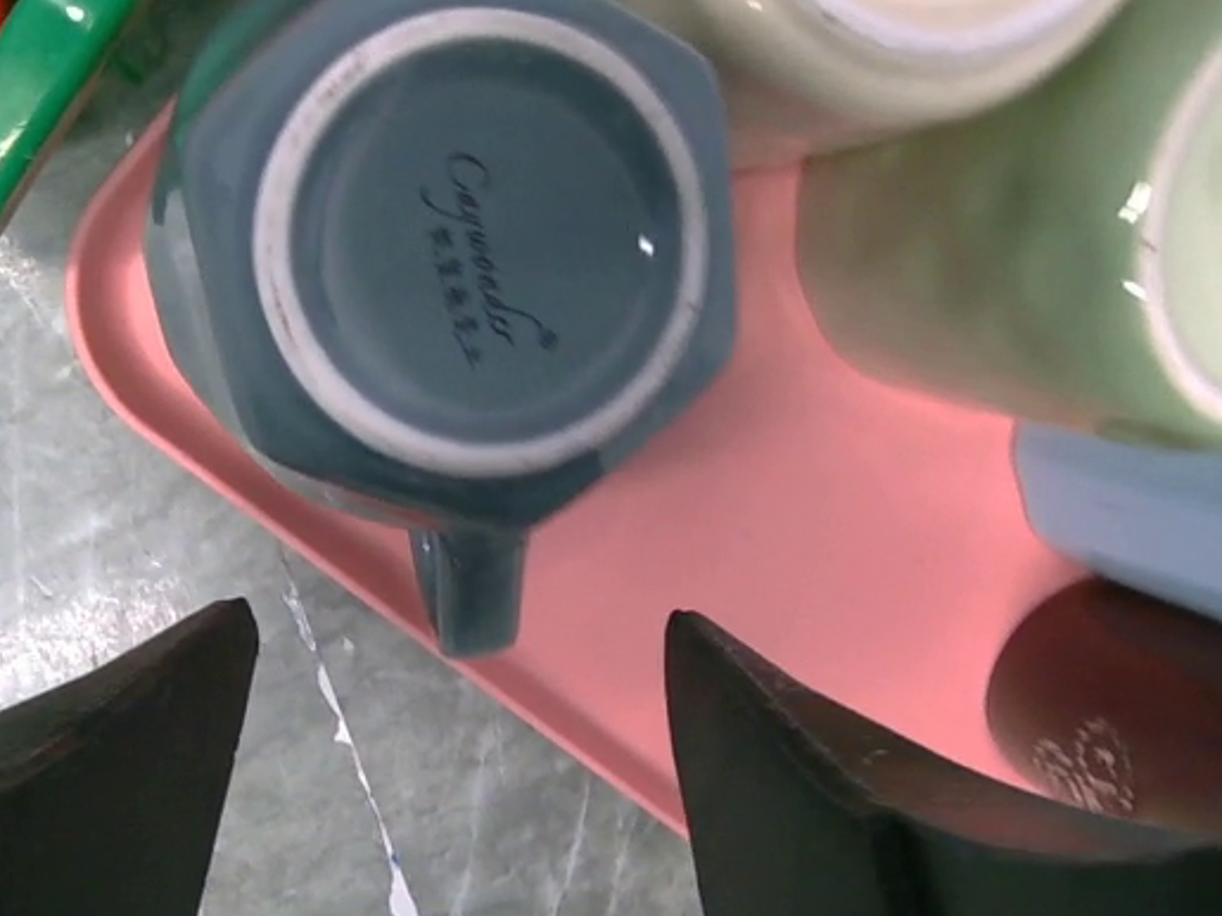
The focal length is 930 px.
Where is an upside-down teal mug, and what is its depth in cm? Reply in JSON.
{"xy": [449, 250], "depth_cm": 9.4}
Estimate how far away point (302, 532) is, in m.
0.207
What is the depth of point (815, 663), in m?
0.252
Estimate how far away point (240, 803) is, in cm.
23.4
